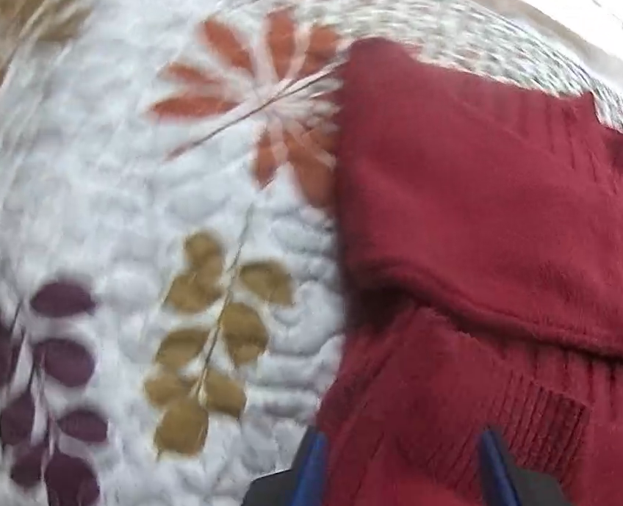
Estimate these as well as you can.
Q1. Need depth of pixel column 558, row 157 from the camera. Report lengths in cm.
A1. It's about 30.1 cm away.

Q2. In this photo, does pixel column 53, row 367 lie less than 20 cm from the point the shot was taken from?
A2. yes

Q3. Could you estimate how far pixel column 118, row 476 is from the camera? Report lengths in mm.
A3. Approximately 142 mm.

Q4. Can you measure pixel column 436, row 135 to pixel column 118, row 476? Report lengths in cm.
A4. Roughly 23.6 cm in a straight line.

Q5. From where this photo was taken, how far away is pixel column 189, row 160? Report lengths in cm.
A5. Its depth is about 21.0 cm.

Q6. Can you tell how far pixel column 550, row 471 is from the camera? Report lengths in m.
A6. Roughly 0.190 m.

